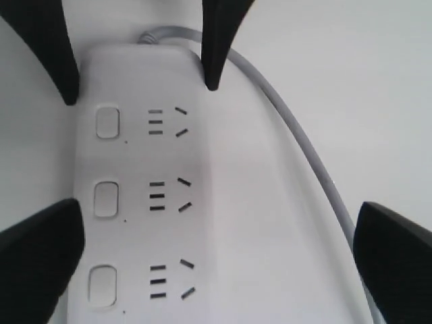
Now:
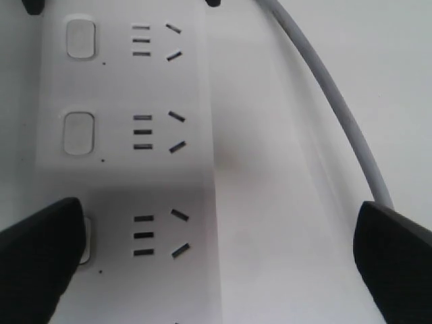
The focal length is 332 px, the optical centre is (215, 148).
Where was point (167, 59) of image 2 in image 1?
[176, 135]
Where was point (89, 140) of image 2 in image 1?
[114, 204]
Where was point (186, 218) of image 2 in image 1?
[192, 266]
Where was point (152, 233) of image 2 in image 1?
[165, 280]
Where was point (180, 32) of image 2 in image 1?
[186, 113]
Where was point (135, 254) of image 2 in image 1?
[151, 297]
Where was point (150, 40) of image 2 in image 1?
[162, 121]
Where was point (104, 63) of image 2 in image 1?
[126, 142]
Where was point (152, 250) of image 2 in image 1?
[165, 294]
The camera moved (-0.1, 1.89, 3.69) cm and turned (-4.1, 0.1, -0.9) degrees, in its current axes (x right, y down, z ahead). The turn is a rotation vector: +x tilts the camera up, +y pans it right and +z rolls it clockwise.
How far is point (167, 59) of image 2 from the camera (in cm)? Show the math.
Match in image 1: (176, 135)
Lens distortion: small
Corrected for the turn = (176, 135) rotated by (4.1, -0.1, 0.9) degrees = (176, 110)
Parallax in y = 110 - 59 = 51 px
Pixels from centre = 110 - 148 = -38 px
Depth = (focal length * move down - pixels from centre * move ahead) / parallax = (332 * 1.89 - (-38) * 3.69) / 51 = (627.48 - (-140.22)) / 51 = 767.7 / 51 = 15.1 cm
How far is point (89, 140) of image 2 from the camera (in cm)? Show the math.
Match in image 1: (114, 204)
Lens distortion: small
Corrected for the turn = (114, 204) rotated by (4.1, -0.1, 0.9) degrees = (114, 178)
Parallax in y = 178 - 140 = 38 px
Pixels from centre = 178 - 148 = 30 px
Depth = (focal length * move down - pixels from centre * move ahead) / parallax = (332 * 1.89 - 30 * 3.69) / 38 = (627.48 - 110.7) / 38 = 516.78 / 38 = 13.6 cm
